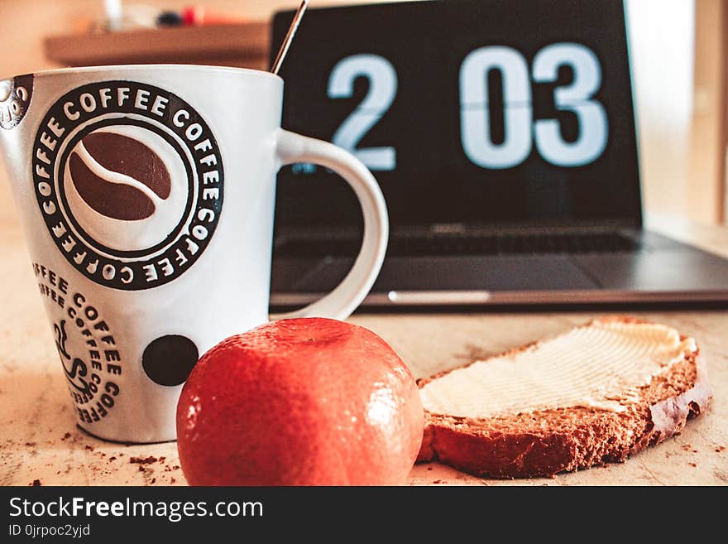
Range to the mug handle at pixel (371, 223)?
Roughly 0.286 meters.
